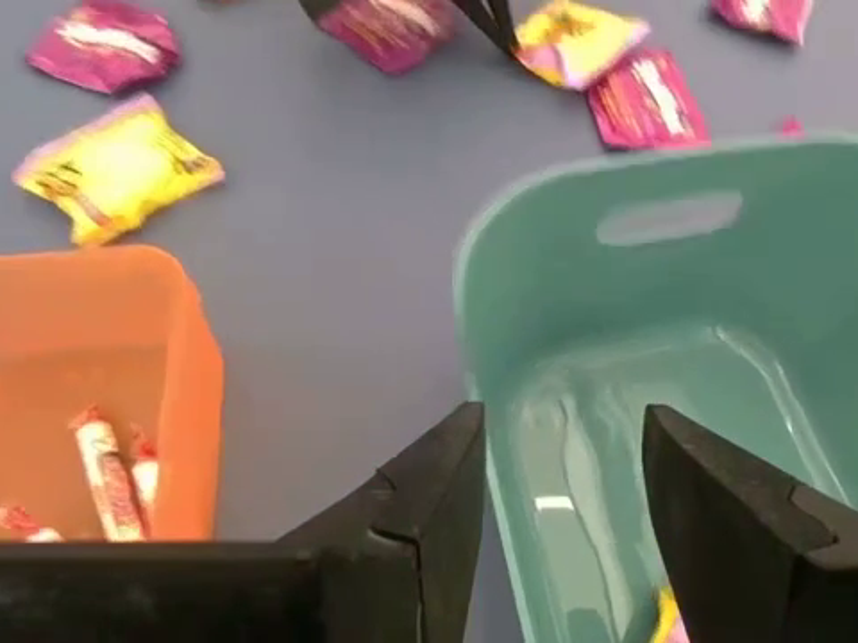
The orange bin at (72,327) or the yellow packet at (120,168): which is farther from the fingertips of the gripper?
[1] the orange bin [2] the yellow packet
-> 2
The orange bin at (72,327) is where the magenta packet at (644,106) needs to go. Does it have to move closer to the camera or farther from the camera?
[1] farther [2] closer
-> 2
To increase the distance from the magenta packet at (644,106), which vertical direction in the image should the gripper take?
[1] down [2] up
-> 1
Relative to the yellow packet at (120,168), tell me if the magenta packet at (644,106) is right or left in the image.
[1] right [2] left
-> 1
